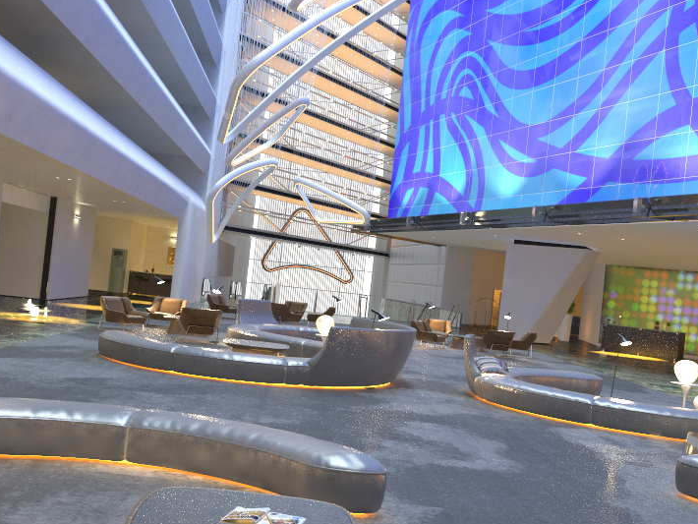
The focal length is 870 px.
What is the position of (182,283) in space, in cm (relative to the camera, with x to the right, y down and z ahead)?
(-663, 86, 3436)

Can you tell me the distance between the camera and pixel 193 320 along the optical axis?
1866cm

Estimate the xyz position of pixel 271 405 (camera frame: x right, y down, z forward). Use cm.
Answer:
(-99, 184, 1114)

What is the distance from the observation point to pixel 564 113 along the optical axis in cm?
3036

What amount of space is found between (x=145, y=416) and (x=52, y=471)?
864 millimetres

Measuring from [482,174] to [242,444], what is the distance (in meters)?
29.7

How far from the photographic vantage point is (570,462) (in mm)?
9546

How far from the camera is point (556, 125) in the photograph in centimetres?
3073

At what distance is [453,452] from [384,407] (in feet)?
9.48

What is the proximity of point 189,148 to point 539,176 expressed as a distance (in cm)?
1342

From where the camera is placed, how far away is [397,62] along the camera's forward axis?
61920mm

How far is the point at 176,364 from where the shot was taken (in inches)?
514

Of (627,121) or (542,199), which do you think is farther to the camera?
(542,199)

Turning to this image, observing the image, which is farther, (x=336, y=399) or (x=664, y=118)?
(x=664, y=118)

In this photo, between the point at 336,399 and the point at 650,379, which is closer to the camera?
the point at 336,399

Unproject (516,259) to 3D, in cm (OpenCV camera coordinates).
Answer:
(684, -12, 3608)

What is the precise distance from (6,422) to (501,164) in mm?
29050

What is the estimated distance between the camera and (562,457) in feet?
32.1

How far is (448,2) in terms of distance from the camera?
132 feet

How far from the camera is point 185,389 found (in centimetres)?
1165

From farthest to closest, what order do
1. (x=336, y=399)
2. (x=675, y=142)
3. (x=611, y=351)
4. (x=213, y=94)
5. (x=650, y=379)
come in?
1. (x=213, y=94)
2. (x=611, y=351)
3. (x=675, y=142)
4. (x=650, y=379)
5. (x=336, y=399)

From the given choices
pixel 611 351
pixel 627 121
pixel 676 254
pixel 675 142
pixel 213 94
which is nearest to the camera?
pixel 675 142

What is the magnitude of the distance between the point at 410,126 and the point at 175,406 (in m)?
33.9
